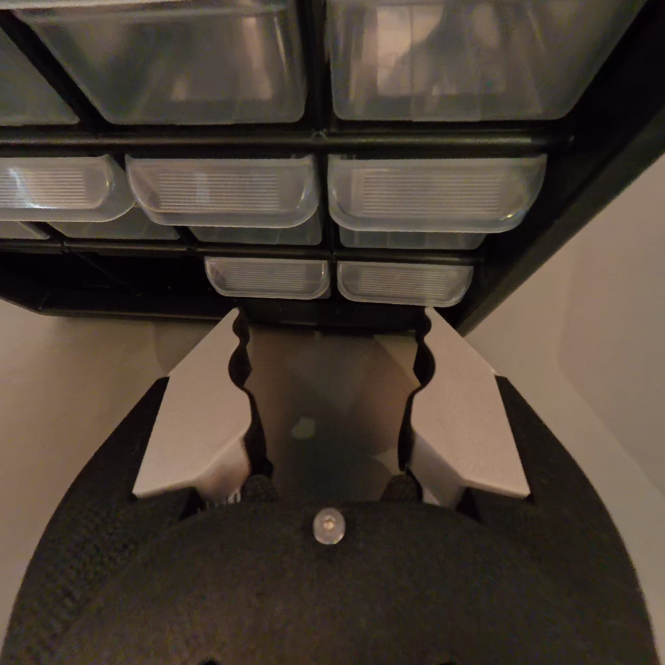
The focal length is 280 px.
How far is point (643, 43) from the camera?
0.05 meters

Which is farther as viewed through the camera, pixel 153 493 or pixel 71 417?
pixel 71 417

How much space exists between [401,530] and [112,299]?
19.5cm

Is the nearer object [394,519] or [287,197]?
[394,519]

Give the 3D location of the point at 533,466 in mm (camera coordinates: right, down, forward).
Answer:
(46, 30, 63)

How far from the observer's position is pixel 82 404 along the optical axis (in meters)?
0.17

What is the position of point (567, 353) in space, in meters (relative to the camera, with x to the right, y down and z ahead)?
(0.132, 0.012, 0.157)

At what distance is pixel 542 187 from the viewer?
0.07 metres

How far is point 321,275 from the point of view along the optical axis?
0.12 m

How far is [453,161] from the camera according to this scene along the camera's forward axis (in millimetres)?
71

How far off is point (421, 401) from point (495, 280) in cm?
5.4

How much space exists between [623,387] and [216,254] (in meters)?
0.22

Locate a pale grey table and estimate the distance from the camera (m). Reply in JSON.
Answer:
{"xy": [72, 378], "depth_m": 0.171}

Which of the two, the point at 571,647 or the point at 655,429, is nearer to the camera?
the point at 571,647

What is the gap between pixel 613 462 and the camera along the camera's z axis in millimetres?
136

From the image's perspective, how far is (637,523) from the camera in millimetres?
126

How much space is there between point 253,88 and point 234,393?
0.248 ft

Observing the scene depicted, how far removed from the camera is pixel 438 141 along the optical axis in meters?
0.07

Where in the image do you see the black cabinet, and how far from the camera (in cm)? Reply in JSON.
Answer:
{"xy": [539, 201], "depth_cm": 7.5}
